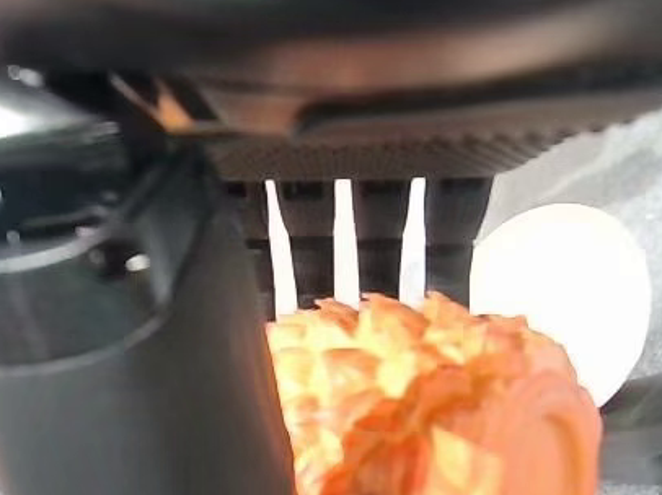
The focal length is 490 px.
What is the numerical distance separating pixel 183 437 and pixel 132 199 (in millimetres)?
28

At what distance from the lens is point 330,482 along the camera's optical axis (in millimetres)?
90

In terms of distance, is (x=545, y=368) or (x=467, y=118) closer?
(x=467, y=118)

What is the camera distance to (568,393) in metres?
0.105

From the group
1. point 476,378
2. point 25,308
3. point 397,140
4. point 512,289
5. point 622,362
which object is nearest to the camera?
point 25,308

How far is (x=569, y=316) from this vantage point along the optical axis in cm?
37.9

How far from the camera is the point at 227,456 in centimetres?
6.2

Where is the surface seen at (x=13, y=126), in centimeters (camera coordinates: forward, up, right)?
(5.4, 1.2, -3.3)

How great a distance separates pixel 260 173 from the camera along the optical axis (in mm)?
79

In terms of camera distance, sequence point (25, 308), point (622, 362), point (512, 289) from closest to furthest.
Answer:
point (25, 308), point (622, 362), point (512, 289)

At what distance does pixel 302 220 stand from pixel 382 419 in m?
0.069

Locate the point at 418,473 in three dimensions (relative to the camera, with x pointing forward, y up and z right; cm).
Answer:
(8.9, -4.2, 1.6)

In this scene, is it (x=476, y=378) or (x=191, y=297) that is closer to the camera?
(x=191, y=297)

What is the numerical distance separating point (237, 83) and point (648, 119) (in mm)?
819

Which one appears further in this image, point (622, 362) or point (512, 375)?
point (622, 362)

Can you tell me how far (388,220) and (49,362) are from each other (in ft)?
0.377

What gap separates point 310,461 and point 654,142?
2.538ft

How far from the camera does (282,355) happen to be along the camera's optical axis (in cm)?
11.7

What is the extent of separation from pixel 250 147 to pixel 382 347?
0.196 ft

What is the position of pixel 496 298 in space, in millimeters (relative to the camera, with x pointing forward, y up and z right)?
(441, -46, 146)

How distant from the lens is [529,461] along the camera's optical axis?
0.097 m

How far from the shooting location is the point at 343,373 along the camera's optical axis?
108mm

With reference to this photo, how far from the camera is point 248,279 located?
0.065 metres
